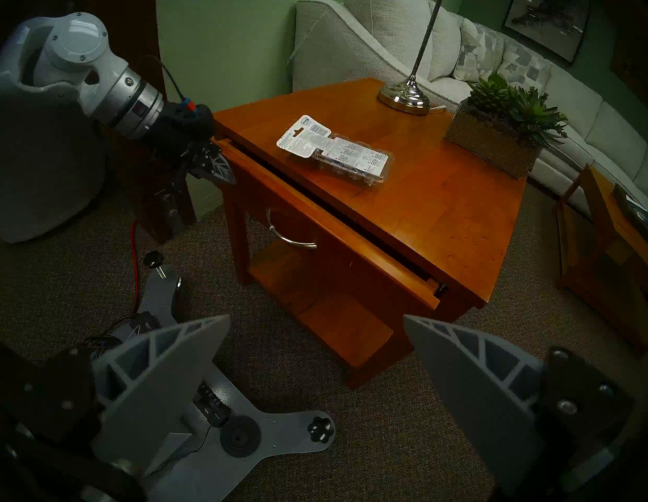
<question>Please determine whether the spot at (x=128, y=231) is closer to the camera than the spot at (x=334, y=369). Answer in JSON.</question>
<answer>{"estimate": false}</answer>
<question>Checking: how far is the spot at (x=481, y=198) from my camera right now? Use centimetres. Answer in JSON.</question>
<answer>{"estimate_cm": 43.2}</answer>
<question>Which has more distance from the camera: the spot at (x=240, y=113) or the spot at (x=543, y=82)? Answer in JSON.</question>
<answer>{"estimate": "spot at (x=543, y=82)"}</answer>
